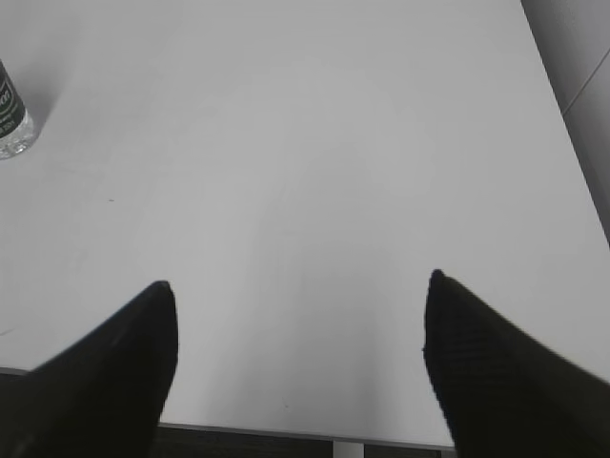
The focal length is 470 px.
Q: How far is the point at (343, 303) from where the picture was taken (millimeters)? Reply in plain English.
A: Relative to the camera, the point at (343, 303) sits at a depth of 355 millimeters.
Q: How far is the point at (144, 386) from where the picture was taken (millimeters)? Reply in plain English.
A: Relative to the camera, the point at (144, 386) sits at a depth of 98 millimeters.
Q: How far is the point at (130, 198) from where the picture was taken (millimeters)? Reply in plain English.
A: Relative to the camera, the point at (130, 198) sits at a depth of 389 millimeters.
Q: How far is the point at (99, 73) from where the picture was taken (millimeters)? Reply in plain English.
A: Relative to the camera, the point at (99, 73) sits at a depth of 466 millimeters.
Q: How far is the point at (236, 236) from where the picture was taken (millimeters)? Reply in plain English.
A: Relative to the camera, the point at (236, 236) sits at a depth of 380 millimeters.
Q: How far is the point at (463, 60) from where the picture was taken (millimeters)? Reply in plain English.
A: Relative to the camera, the point at (463, 60) sits at a depth of 540 millimeters.
